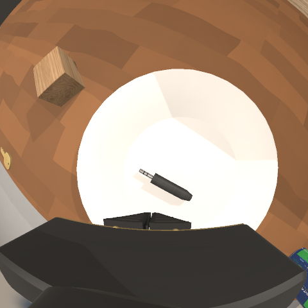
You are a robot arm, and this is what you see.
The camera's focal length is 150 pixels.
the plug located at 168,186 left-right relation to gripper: Right
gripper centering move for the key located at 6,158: Left: 24.4 cm and up: 4.7 cm
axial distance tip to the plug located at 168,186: 0.5 cm
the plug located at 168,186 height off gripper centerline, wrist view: Up: 2.6 cm
